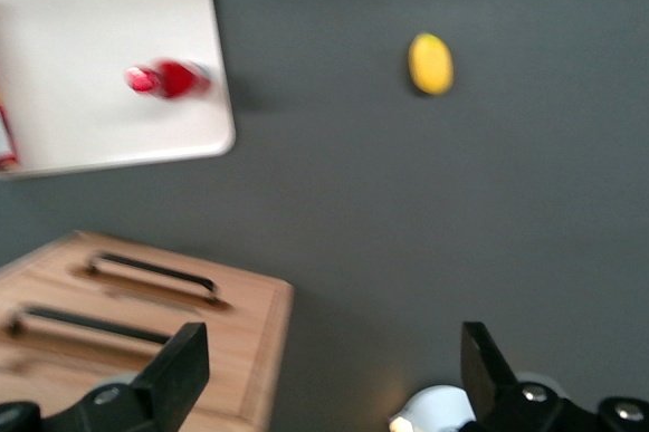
Query: How should the TCP move, along its own three axes, to reach the bottle at (x=169, y=80)? (in inches) Positive means left and up and forward.
Result: [8, 5, 14]
